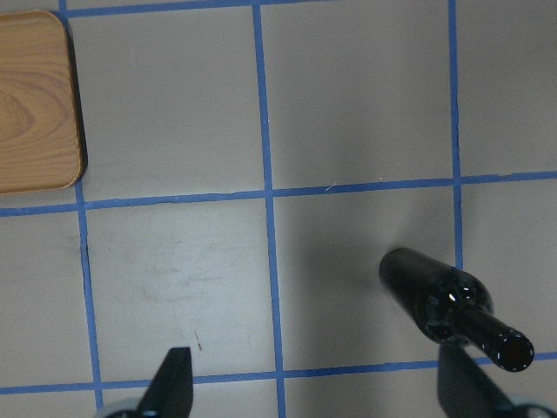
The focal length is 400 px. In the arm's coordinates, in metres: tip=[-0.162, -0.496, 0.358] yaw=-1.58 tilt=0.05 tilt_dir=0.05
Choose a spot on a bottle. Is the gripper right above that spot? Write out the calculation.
Bottle: pixel (449, 305)
Going straight down, the gripper lands at: (291, 239)
Gap right in the image ~ 0.132 m
Gap up in the image ~ -0.036 m
Image right, in the arm's axes = (cos(yaw), sin(yaw)) = (cos(-1.58), sin(-1.58)) = (-0.009, -1.000)
Image up, in the arm's axes = (-sin(yaw), cos(yaw)) = (1.000, -0.009)
Move = gap right * image right + gap up * image up = 0.132 * (-0.009, -1.000) + (-0.036) * (1.000, -0.009) = (-0.037, -0.132) m
Target = tip + move = (-0.162, -0.496) + (-0.037, -0.132) = (-0.199, -0.628) m
Distance to move = sqrt((-0.037)**2 + (-0.132)**2) = 0.137 m
Lined up (within 0.02 m)? 0.137 >= 0.02, so no
